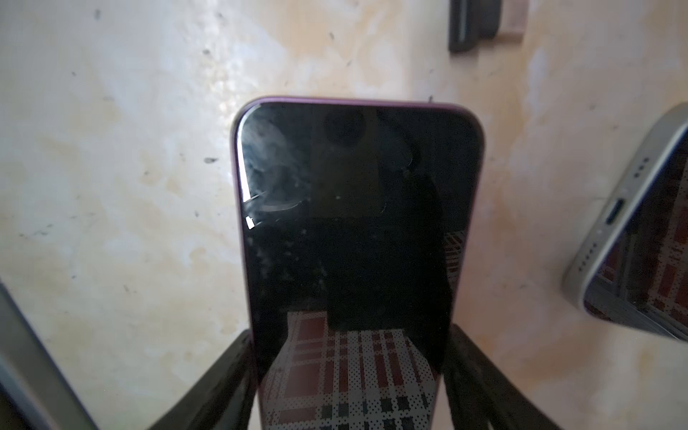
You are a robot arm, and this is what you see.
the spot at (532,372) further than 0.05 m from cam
Yes.
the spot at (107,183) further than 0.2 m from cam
No.
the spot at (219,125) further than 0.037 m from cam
Yes.
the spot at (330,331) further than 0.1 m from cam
No.
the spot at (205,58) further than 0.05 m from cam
Yes.
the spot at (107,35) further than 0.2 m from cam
No.
